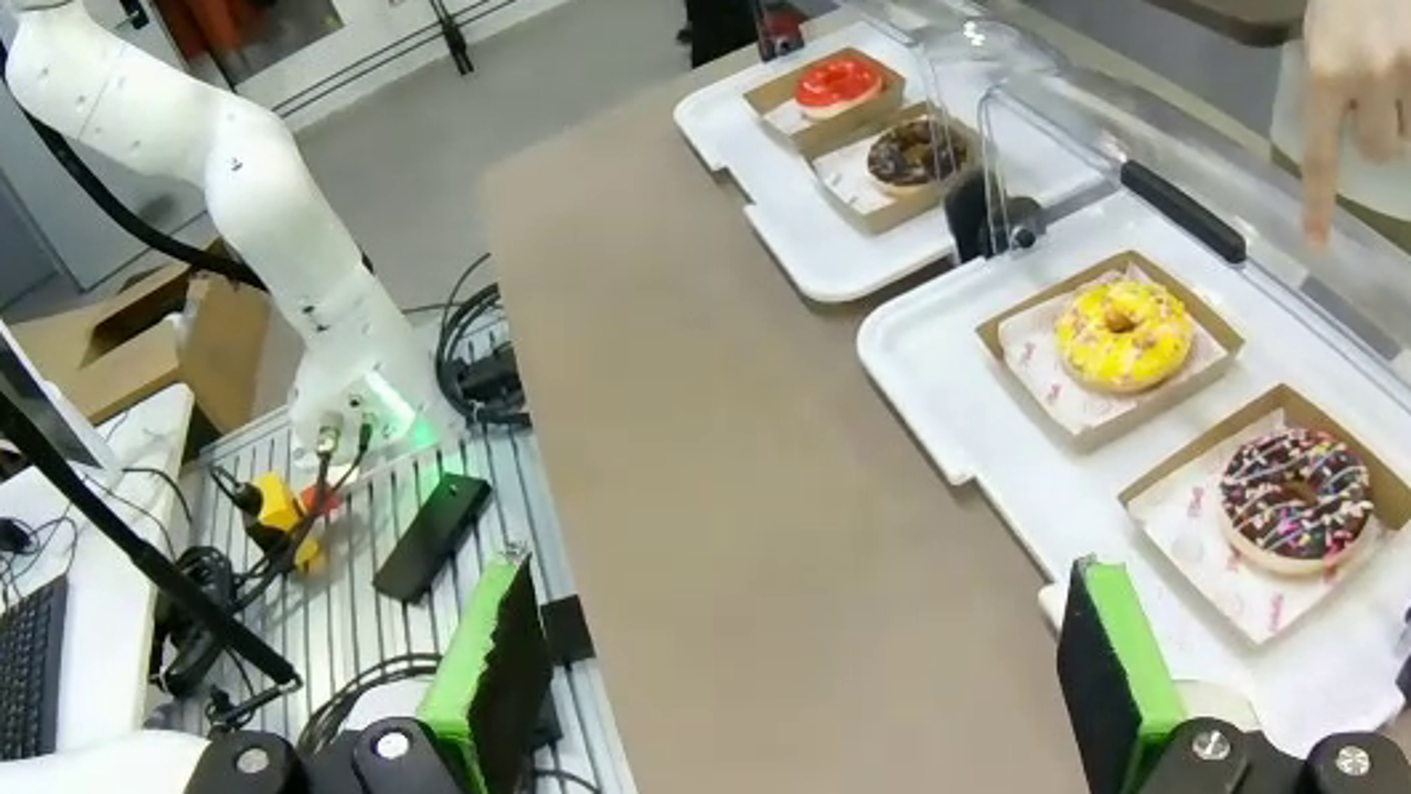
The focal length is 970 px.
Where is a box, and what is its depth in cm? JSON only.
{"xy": [1079, 414], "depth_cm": 62.6}
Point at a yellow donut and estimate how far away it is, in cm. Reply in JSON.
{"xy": [1124, 334], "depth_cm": 62.3}
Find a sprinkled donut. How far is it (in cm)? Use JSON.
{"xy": [1297, 494], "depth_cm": 49.4}
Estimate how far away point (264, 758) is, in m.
0.092
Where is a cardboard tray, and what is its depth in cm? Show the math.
Location: (813, 137)
Edges: (767, 128), (897, 74)
Size in pixels = sqrt((897 - 767)^2 + (128 - 74)^2) = 141 px
Real size ≈ 15.1 cm
Distance = focal length * real size / size in pixels = 970 * 15.1 / 141 = 103.9 cm
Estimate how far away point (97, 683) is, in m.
0.799
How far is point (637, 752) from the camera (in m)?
0.539
